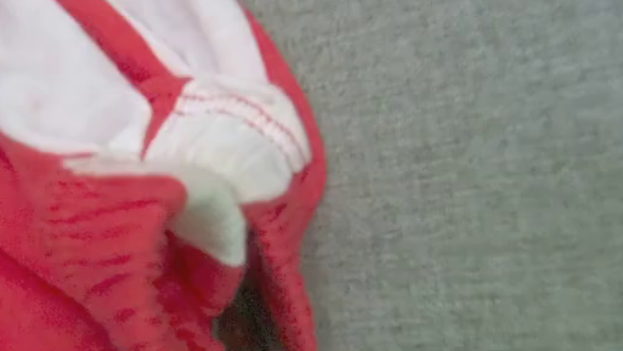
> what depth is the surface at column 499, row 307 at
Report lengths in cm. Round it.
9 cm
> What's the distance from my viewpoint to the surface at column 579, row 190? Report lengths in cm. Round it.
9 cm
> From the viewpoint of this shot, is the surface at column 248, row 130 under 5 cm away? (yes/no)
no
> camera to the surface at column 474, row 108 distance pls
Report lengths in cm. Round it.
10 cm
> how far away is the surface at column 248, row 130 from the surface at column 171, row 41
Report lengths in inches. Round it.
1 in
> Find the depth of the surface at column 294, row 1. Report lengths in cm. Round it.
11 cm
